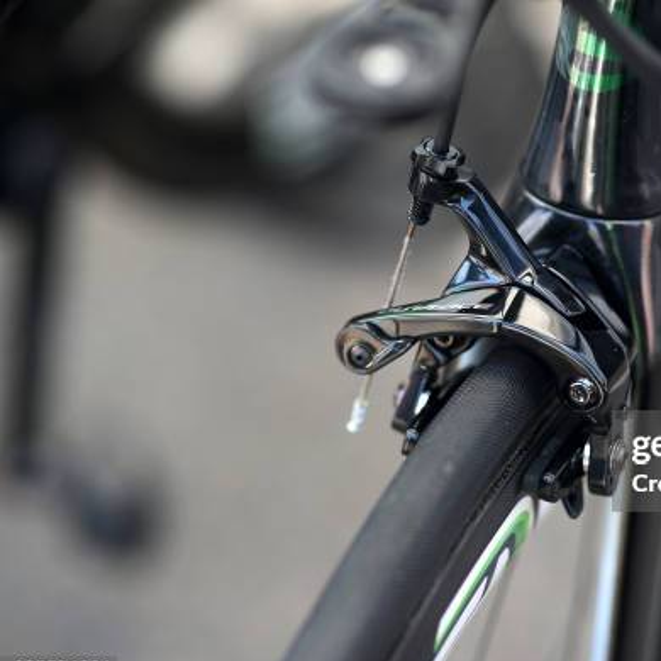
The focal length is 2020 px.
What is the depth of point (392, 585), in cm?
43.6
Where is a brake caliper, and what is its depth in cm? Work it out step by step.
Location: (505, 316)
Endpoints: (411, 177), (617, 475)
Apparent span = √((617 − 411)² + (475 − 177)²) = 362 px
Physical span ≈ 8.5 cm
Distance = focal length × physical span / apparent span = 2020 × 8.5 / 362 = 47.4 cm
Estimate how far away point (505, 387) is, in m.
0.468
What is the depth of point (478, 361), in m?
0.476
